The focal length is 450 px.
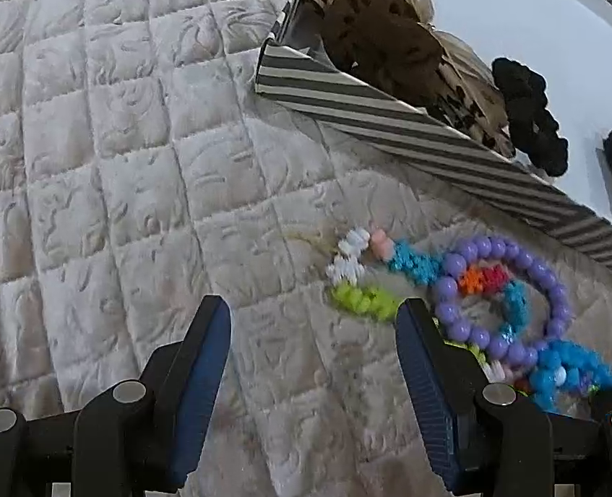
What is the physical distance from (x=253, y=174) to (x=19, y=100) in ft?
0.35

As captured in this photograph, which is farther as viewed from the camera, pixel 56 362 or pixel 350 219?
pixel 350 219

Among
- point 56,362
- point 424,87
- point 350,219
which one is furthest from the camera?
point 350,219

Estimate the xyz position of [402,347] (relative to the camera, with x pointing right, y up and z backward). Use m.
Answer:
(0.026, -0.027, -0.117)

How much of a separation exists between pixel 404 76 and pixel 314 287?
0.276 ft

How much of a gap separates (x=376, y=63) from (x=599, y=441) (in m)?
0.14

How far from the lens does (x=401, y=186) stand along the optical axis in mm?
184

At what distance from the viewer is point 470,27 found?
0.716 feet

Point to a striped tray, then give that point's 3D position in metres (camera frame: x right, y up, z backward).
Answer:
(389, 126), at (0.032, 0.046, -0.164)

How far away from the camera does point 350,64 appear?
0.17m

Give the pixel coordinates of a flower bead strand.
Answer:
[367, 274]

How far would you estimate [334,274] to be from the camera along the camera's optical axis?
0.16m

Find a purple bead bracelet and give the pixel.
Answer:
[519,296]

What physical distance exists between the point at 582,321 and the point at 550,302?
0.090ft

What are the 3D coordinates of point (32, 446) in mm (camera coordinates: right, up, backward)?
(-52, -39, -68)

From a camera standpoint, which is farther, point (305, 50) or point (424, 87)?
point (305, 50)

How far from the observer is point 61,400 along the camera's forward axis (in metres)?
0.13

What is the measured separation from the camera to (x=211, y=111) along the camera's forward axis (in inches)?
6.77

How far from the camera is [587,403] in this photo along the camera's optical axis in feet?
0.59

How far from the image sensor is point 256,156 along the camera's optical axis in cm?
17.2
